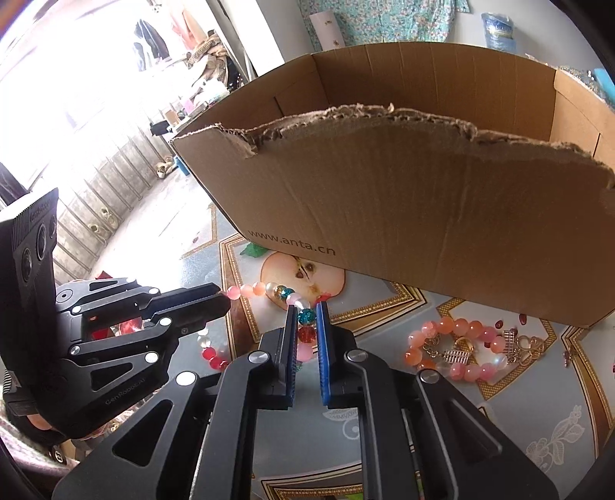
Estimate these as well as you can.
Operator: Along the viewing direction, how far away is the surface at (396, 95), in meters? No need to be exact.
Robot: 0.22 meters.
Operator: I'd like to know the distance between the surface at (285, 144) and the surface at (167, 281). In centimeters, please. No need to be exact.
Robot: 21 centimeters.
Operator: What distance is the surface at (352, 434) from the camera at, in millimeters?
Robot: 99 millimeters.
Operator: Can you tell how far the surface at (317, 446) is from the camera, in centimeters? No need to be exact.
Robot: 10 centimeters.
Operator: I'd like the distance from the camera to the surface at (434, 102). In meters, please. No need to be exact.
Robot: 0.20 meters.
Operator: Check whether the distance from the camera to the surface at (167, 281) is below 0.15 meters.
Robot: No.
